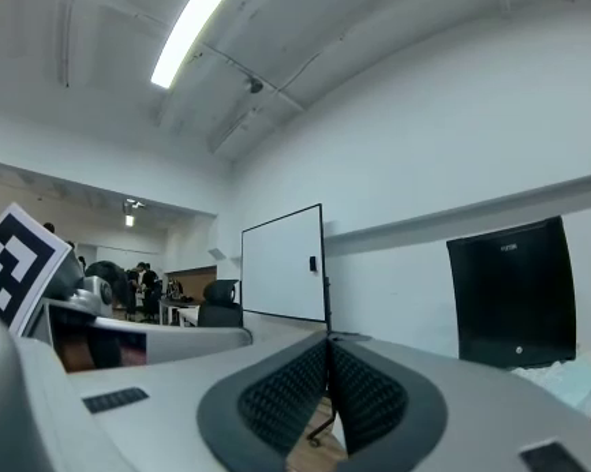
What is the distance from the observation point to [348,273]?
5.290ft

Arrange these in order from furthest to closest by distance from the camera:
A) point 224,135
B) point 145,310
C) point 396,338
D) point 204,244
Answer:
point 145,310 → point 204,244 → point 224,135 → point 396,338

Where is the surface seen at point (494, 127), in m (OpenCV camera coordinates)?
(1.149, -0.650, 0.791)

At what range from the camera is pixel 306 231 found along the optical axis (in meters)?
1.608

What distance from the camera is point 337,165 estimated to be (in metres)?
1.667

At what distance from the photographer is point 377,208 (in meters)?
1.339

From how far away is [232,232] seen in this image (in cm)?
293.4

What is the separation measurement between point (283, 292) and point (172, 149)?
2.541 meters

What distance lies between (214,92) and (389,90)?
2017 mm

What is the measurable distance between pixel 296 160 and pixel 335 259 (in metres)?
1.118

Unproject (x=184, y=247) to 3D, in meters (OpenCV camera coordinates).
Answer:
(-2.687, 0.283, 4.823)

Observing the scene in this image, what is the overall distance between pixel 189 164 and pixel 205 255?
1646mm

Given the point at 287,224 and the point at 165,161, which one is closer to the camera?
the point at 287,224

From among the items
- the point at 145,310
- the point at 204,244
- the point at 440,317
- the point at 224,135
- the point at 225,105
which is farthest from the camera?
the point at 145,310

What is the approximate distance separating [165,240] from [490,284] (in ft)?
26.577

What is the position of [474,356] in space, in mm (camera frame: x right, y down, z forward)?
(571, 409, 471)

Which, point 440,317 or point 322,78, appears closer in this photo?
point 440,317

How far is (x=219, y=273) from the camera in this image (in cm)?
310.2

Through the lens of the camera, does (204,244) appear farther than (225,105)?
Yes

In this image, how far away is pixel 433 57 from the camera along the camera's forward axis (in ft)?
3.570

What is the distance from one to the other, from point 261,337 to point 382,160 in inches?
88.89

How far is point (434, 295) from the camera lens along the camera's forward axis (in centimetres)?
109.7

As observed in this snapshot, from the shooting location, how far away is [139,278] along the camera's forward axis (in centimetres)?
463.0
